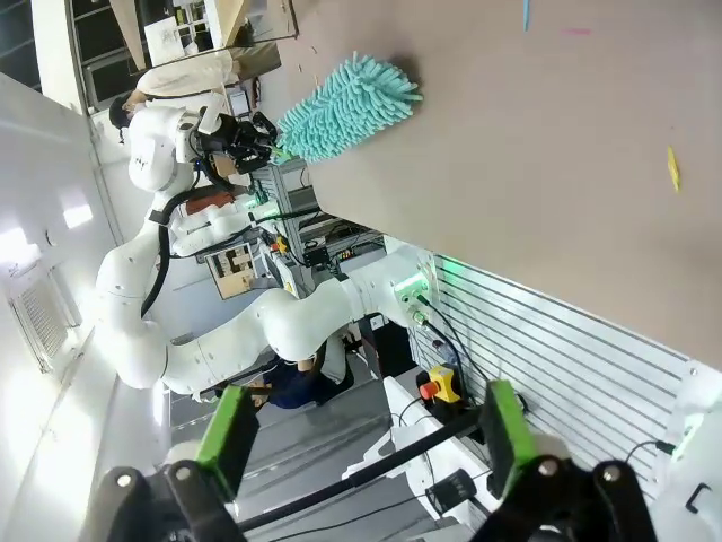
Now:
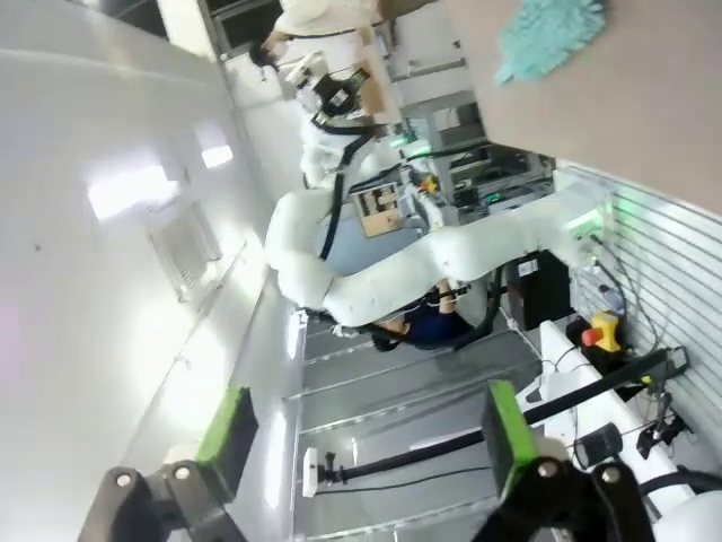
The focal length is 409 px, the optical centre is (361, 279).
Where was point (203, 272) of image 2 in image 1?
[64, 339]
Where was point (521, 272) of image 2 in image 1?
[373, 326]
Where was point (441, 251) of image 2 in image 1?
[268, 323]
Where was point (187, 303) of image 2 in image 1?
[50, 372]
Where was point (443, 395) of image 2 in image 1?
[316, 450]
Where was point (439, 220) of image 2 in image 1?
[290, 280]
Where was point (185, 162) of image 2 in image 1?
[46, 222]
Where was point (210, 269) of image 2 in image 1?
[70, 336]
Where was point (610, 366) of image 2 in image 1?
[454, 415]
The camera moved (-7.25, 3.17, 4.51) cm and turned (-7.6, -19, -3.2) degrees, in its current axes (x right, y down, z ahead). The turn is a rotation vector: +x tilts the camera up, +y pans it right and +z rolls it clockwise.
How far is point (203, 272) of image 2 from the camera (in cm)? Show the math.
Same point in image 1: (64, 339)
Lens distortion: too large to triangulate
Depth: about 351.7 cm
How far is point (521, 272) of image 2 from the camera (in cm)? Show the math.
Same point in image 1: (373, 326)
Lens distortion: too large to triangulate
Depth: about 238.5 cm
